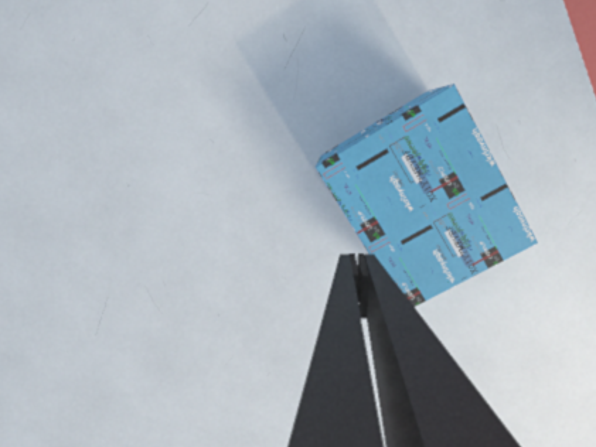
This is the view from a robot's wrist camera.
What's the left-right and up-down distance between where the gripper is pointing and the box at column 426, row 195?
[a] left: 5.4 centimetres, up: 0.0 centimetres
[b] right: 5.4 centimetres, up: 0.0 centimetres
b
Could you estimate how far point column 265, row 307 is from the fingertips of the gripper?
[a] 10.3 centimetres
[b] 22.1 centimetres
b
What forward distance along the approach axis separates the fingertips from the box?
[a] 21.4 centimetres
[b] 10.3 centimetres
b
